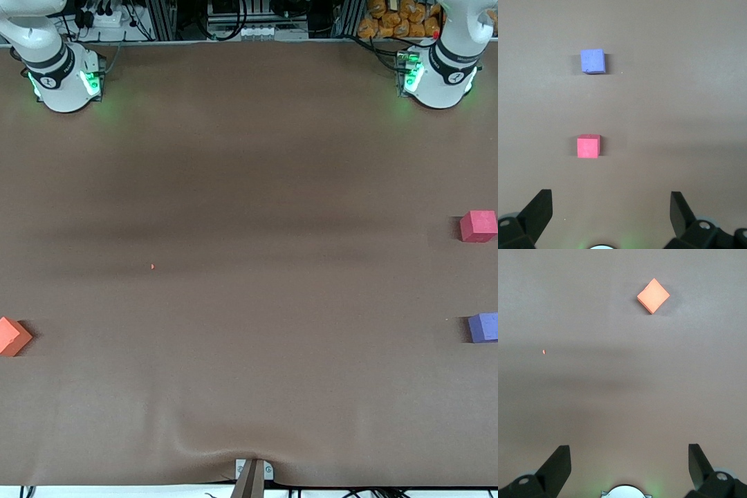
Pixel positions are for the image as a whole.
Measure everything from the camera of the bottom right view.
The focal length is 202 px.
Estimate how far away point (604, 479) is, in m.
0.73
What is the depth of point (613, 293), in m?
0.57
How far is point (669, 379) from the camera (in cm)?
62.9
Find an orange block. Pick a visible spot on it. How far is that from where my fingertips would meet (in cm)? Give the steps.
Where the fingertips would meet: at (629, 447), depth: about 16.4 cm
Orange block: at (653, 295), depth: about 51.7 cm
Forward = object depth - fingertip depth = 51.7 - 16.4 = 35.3 cm
Right of the fingertips: about 3.9 cm
Down from the fingertips: about -26.2 cm
Distance = sqrt(forward^2 + right^2 + down^2) = sqrt(35.3^2 + 3.9^2 + (-26.2)^2) = 44.1 cm
